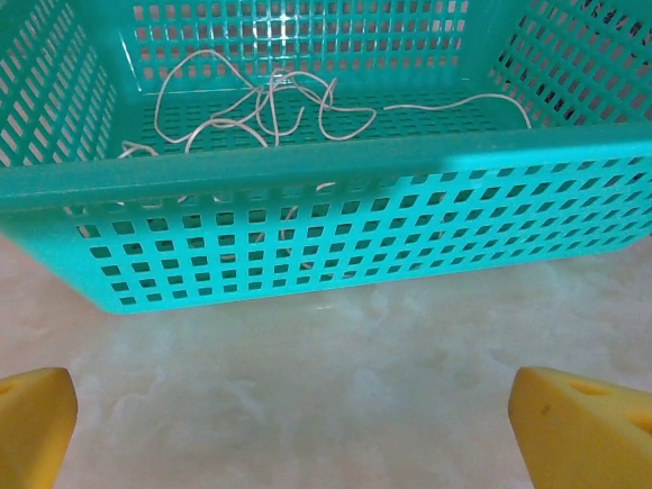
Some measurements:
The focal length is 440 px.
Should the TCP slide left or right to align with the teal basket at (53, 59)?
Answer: left
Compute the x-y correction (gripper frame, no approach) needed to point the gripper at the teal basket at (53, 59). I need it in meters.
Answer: 0.12 left; 0.05 up
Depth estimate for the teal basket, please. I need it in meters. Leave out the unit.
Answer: 0.22
